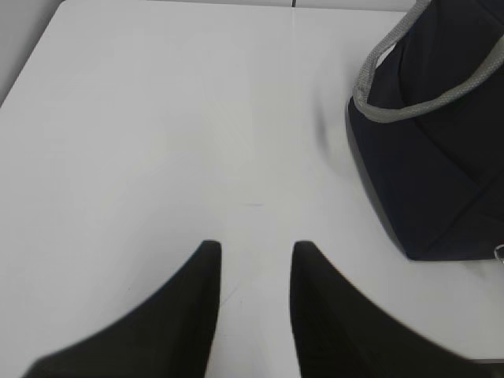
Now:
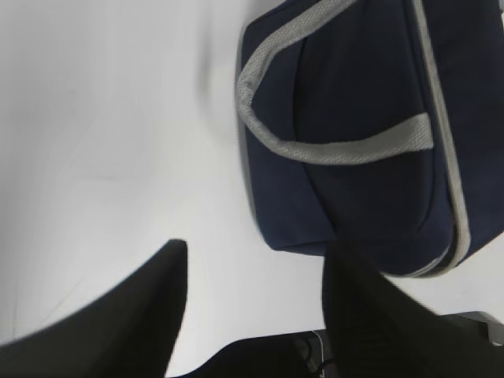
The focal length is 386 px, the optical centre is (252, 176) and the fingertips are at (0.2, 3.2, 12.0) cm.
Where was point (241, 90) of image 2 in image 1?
[356, 93]
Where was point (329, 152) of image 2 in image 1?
[444, 95]
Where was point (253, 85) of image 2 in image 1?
[365, 90]
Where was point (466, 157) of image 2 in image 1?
out of view
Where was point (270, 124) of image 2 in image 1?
[384, 106]
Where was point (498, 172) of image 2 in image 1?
out of view
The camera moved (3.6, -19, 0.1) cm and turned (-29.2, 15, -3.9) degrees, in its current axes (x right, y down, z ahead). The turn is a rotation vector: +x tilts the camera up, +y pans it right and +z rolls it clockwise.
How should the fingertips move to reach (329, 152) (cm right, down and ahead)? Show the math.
In image 1: (444, 95)
Lens distortion: small
Without the rotation = (444, 95) rotated by (29.2, -15, 3.9) degrees = (374, -122)
Shift in y = -122 − 152 = -274 px
Pixels from centre = -122 − 176 = -298 px
Depth = (focal length × move down − pixels from centre × move ahead) ÷ shift = (386 × (-19) − (-298) × 0.1) ÷ (-274) = (-7334 − (-29.8)) ÷ (-274) = -7304.2 ÷ (-274) = 26.7 cm
Right of the camera = (x − centre x) × depth ÷ focal length = (329 − 252) × 26.7 ÷ 386 = 5.3 cm
Down from the camera = (y − centre y) × depth ÷ focal length = (152 − 176) × 26.7 ÷ 386 = -1.7 cm
Offset = (right, down, depth) − fingertips = (5.3, -1.7, 26.7) − (0.2, 3.2, 12.0) = (5.1, -4.9, 14.7) cm
Between the fingers? no
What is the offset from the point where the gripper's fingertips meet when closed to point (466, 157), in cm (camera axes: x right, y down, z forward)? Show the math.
In image 1: out of view, so can't triangulate
Depth ≈ 30.4 cm
Right of the camera ≈ 16.7 cm
Down from the camera ≈ -1.5 cm
Offset = (right, down, depth) − fingertips = (16.7, -1.5, 30.4) − (0.2, 3.2, 12.0) = (16.5, -4.7, 18.4) cm
Between the fingers? no
